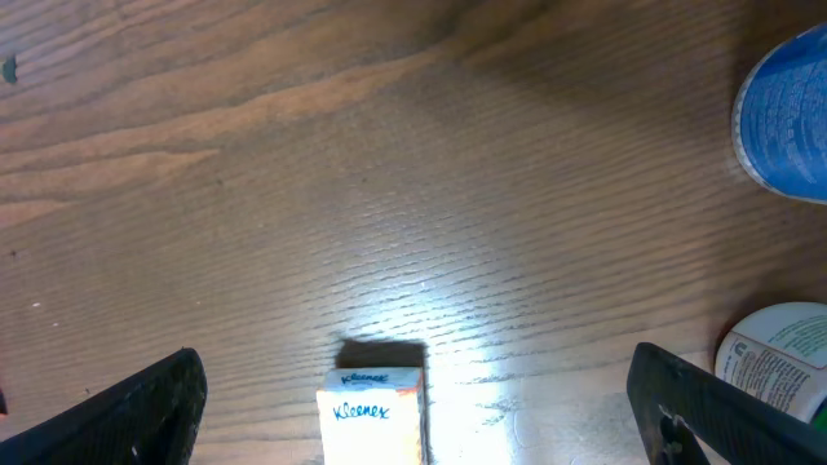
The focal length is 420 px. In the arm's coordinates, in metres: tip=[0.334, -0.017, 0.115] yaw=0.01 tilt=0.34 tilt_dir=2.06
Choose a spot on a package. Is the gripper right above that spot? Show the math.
Package: pixel (368, 398)
Spot straight below the gripper: (449, 267)
Offset right in the picture ≈ -0.038 m
Offset up in the picture ≈ -0.064 m
Picture right, in the arm's axes = (cos(yaw), sin(yaw)) = (cos(0.01), sin(0.01)) = (1.000, 0.010)
Picture up, in the arm's axes = (-sin(yaw), cos(yaw)) = (-0.010, 1.000)
Move = offset right · picture right + offset up · picture up = -0.038 · (1.000, 0.010) + (-0.064) · (-0.010, 1.000) = (-0.037, -0.064) m
Goal = tip + move = (0.334, -0.017) + (-0.037, -0.064) = (0.297, -0.081) m
Length of the move = √((-0.037)² + (-0.064)²) = 0.074 m
Lined up (within 0.02 m)? 0.074 ≥ 0.02, so no
